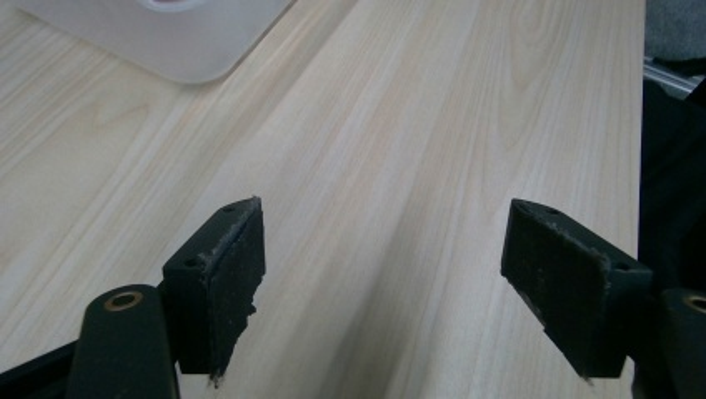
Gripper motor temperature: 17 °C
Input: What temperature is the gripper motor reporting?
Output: 17 °C
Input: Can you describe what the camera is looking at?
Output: The view looks down at a pale wood-grain surface, with two dark gripper fingers reaching in from the lower left and lower right. Part of a translucent whitish container is visible at the top left. Beyond the right edge of the surface there are dark shapes and a bit of grey.
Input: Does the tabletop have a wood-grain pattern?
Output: Yes, the tabletop shows a light wood-grain pattern.
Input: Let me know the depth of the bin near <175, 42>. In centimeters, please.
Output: 14.3 centimeters
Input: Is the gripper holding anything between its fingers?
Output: No, nothing is between them.
